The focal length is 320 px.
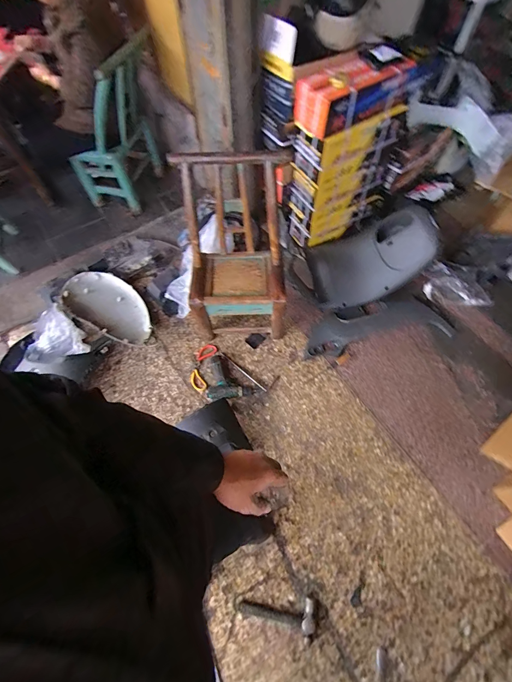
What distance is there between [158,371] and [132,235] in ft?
2.63

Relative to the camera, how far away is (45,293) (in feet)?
5.48

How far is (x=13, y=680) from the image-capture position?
4.94 inches

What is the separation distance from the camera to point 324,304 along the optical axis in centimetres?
159.0

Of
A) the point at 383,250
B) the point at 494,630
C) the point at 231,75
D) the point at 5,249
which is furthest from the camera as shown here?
the point at 5,249

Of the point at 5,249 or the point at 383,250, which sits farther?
the point at 5,249

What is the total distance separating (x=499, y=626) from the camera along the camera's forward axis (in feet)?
3.65

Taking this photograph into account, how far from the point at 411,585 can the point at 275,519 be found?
52.4 cm

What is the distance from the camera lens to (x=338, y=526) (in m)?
1.24

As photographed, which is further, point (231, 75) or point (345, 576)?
point (231, 75)

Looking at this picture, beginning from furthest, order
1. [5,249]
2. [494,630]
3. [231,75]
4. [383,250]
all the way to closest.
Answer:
[5,249], [383,250], [231,75], [494,630]

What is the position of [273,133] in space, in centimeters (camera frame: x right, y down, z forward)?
(7.7, -93.3, 146.0)

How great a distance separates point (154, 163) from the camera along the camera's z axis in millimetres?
1954

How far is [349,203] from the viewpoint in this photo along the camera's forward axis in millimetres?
1627

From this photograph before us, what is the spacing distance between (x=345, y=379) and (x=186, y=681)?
1357mm

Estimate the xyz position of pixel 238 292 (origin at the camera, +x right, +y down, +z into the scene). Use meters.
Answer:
(-0.071, -0.200, 1.345)

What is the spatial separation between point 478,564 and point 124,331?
1.75 m

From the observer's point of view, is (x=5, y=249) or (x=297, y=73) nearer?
(x=297, y=73)

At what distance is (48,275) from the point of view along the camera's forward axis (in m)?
1.63

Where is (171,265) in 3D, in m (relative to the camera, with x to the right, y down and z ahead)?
(-0.444, -0.398, 1.707)

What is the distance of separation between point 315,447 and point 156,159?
1840 millimetres

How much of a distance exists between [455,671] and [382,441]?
0.75m

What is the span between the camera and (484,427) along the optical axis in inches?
53.76
